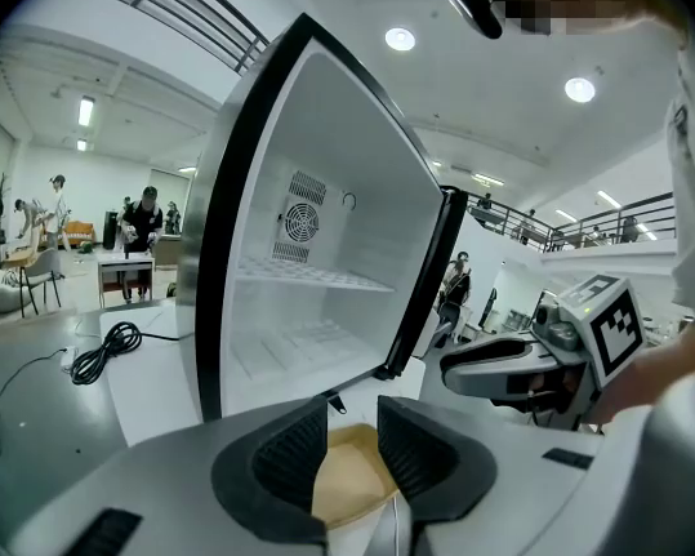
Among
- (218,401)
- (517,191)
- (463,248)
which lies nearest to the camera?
(218,401)

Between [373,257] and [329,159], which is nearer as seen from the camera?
[329,159]

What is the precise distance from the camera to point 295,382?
11.07 inches

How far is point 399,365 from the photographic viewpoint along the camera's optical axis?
44.3cm

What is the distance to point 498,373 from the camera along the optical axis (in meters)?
0.126

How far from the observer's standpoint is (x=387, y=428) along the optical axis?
0.079m

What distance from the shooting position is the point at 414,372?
525 mm

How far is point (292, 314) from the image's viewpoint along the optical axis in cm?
45.8

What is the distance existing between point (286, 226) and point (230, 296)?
10.18 inches

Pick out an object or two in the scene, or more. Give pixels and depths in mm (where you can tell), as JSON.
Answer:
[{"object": "door", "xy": [310, 225], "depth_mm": 409}, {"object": "black coiled cable", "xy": [108, 348]}, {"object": "container", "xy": [353, 477], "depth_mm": 179}]

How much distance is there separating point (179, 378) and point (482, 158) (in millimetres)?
6807

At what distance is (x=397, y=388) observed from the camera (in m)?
0.423

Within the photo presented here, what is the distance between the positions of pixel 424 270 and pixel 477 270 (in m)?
3.963

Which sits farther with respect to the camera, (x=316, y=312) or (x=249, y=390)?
(x=316, y=312)

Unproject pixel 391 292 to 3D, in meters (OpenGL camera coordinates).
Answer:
(0.103, -0.033, -0.450)

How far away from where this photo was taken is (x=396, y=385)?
439mm

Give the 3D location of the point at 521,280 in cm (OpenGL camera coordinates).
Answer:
(464.8, 4.5, -417.5)

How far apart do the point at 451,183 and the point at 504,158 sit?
5.509 feet
